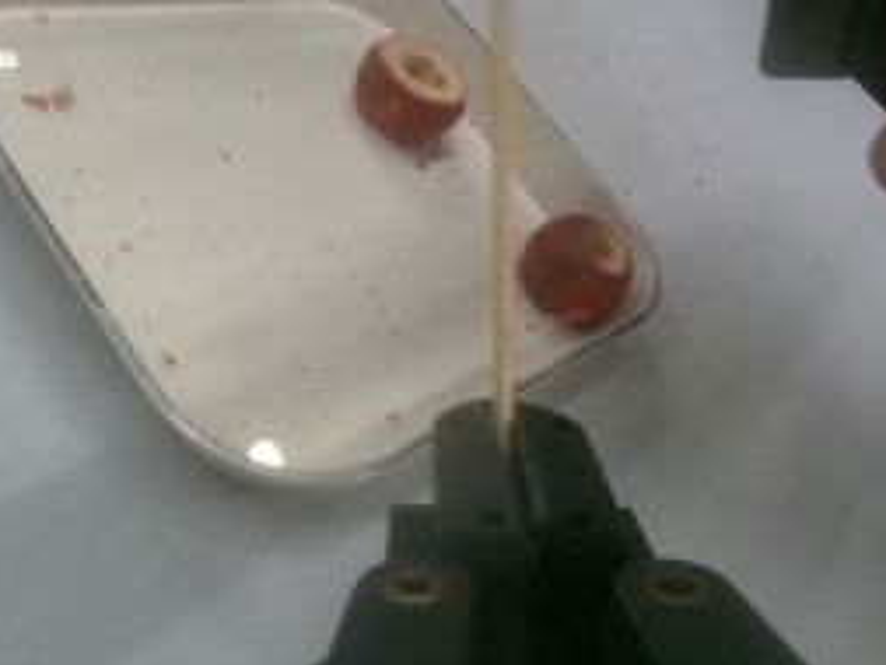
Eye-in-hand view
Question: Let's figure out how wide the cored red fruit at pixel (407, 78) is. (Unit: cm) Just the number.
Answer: 3.0

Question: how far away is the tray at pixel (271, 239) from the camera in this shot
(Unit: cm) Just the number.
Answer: 17.6

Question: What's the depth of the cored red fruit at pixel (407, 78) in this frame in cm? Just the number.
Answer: 20.1

